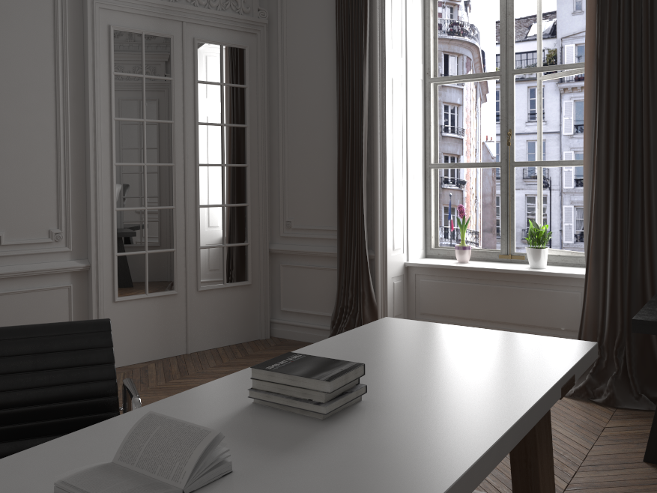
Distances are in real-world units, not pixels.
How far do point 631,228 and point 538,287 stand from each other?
1004 millimetres

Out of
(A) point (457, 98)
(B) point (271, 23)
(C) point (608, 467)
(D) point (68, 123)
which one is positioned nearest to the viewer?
(C) point (608, 467)

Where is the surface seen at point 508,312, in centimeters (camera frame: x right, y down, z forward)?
(136, 49, 510)

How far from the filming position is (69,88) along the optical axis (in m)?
4.60

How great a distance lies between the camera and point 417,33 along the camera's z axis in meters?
5.49

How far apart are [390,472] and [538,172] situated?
4672 millimetres

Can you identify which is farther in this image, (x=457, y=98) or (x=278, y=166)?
(x=457, y=98)

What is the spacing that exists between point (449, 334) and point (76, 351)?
1402mm

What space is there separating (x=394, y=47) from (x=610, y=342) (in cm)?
268

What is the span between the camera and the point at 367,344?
99.8 inches

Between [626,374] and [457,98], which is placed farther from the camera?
[457,98]

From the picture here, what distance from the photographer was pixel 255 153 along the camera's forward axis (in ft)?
18.5

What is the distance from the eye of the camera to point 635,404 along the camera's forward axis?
4051 millimetres

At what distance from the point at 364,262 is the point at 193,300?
1.40 metres

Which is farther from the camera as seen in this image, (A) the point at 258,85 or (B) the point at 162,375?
(A) the point at 258,85

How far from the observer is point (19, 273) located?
14.6 feet

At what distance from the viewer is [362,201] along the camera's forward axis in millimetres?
5184

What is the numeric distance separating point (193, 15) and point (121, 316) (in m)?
2.40

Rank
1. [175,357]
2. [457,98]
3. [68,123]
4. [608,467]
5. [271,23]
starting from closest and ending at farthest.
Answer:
1. [608,467]
2. [68,123]
3. [175,357]
4. [271,23]
5. [457,98]

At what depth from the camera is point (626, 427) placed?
3742mm

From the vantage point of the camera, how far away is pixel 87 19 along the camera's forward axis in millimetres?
4563

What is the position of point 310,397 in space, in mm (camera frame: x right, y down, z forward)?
(-48, 393, 1768)

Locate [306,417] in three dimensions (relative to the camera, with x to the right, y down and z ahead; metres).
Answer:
(-0.06, 0.44, 1.77)
